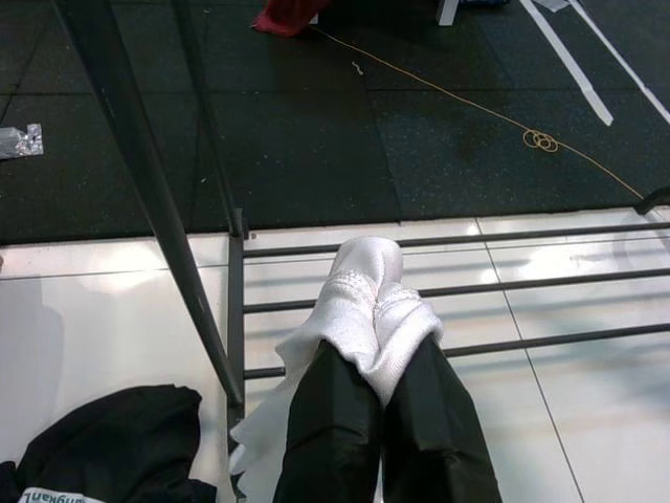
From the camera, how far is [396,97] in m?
1.158

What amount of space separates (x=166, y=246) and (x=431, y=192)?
77.3 cm

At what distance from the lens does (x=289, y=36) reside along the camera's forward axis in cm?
126.7

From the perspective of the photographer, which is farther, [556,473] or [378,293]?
[556,473]

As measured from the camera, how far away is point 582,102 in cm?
123.1

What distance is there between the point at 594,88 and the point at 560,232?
2.250 ft

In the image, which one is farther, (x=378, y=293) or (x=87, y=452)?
(x=87, y=452)

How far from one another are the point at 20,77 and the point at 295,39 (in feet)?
2.382

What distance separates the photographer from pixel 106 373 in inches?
28.27

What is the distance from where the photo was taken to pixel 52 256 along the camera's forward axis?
2.718 feet

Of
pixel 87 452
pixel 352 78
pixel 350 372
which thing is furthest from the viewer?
pixel 352 78

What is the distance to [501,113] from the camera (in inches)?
45.88

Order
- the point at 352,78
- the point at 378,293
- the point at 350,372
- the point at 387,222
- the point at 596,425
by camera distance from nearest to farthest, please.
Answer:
the point at 350,372 < the point at 378,293 < the point at 596,425 < the point at 387,222 < the point at 352,78

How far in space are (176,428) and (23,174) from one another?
67.1cm

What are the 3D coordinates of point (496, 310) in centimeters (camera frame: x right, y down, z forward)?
(31.6, 11.8, 85.3)

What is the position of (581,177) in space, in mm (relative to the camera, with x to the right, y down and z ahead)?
(609, -188, 1064)

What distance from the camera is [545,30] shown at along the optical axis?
142.0cm

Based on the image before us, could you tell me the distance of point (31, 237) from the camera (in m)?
0.838

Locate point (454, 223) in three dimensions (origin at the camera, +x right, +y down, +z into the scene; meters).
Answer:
(0.260, -0.064, 0.958)

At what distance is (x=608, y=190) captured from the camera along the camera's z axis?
104.8 centimetres

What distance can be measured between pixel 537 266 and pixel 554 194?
0.711ft

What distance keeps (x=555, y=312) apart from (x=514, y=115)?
586mm
